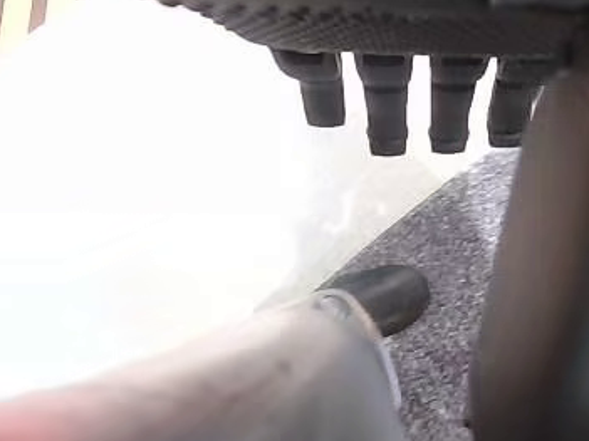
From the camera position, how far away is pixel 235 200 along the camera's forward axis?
0.583m

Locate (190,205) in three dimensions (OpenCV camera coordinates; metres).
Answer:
(-0.106, -0.017, 0.589)

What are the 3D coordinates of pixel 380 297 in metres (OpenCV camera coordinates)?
(0.090, 0.081, 0.535)

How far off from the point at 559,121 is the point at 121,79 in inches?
24.23

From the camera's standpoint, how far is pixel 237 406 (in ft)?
0.385

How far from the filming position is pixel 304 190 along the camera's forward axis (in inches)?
22.65

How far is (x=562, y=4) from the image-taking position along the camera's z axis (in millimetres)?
53

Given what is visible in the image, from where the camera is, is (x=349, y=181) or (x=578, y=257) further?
(x=349, y=181)

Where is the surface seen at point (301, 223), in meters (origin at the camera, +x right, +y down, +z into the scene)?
(0.010, 0.004, 0.571)

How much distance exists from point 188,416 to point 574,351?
0.077 m

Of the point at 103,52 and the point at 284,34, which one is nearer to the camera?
the point at 284,34

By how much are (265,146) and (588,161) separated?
0.542m

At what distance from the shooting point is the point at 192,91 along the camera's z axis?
605mm

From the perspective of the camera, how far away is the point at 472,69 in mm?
124

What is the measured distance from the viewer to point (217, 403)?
11.6cm

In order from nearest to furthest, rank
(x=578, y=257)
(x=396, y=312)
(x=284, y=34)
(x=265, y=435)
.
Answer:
(x=578, y=257)
(x=284, y=34)
(x=265, y=435)
(x=396, y=312)

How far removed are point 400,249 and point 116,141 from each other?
1.077ft

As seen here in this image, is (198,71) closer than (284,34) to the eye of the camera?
No

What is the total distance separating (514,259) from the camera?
0.067m

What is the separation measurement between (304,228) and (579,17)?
1.692 feet

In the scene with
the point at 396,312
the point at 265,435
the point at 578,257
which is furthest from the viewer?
the point at 396,312

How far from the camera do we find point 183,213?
0.589 meters

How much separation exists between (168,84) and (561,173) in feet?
1.952
